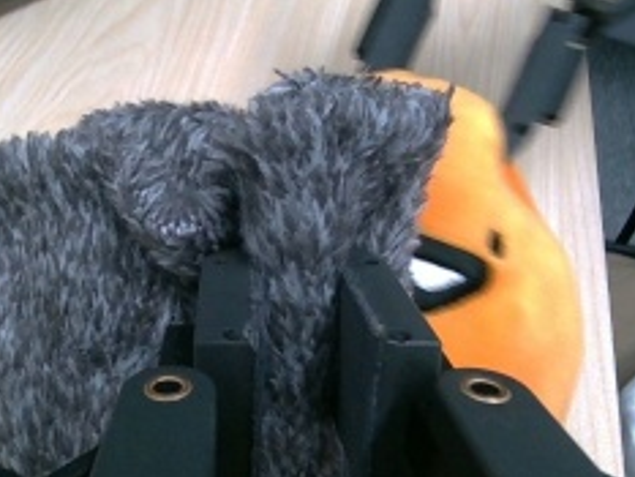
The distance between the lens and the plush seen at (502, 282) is 5.2 in.
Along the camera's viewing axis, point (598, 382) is 9.2 in out.
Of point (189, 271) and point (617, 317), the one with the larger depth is point (617, 317).
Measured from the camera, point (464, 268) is 5.3 in away.
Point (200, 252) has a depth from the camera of 3.9 in.
